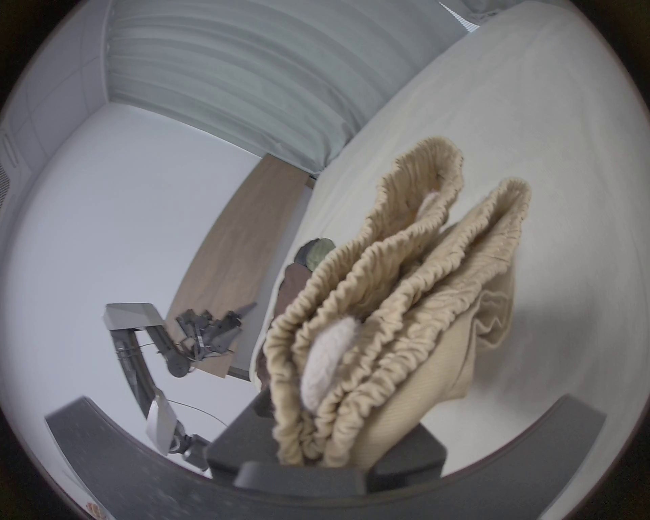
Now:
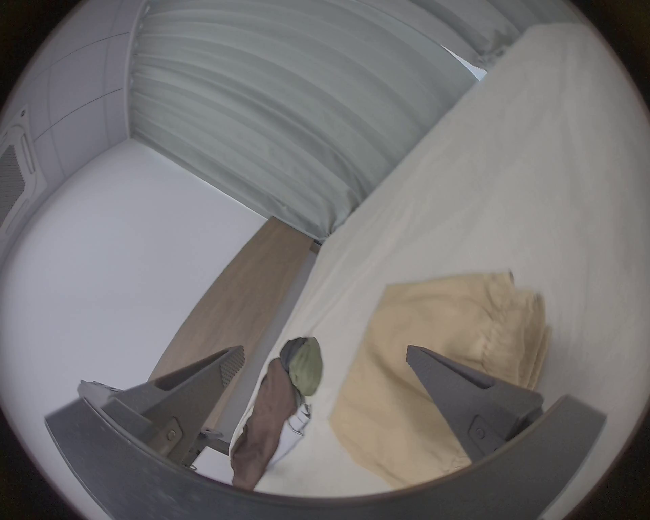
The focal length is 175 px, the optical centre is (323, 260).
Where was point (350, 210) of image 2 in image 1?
[345, 142]
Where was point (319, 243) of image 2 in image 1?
[314, 177]
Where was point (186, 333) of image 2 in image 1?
[197, 267]
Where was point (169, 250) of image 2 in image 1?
[169, 195]
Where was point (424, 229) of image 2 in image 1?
[414, 135]
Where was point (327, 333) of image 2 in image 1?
[336, 230]
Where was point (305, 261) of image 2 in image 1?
[302, 194]
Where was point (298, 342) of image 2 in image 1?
[311, 243]
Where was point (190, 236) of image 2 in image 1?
[188, 179]
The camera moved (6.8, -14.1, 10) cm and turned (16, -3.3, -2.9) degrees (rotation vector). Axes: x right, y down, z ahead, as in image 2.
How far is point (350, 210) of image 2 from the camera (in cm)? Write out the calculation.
In image 1: (345, 142)
Lens distortion: too large to triangulate
Depth ~ 111.1 cm
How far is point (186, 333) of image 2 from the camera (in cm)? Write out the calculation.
In image 1: (197, 267)
Lens distortion: too large to triangulate
Depth ~ 71.6 cm
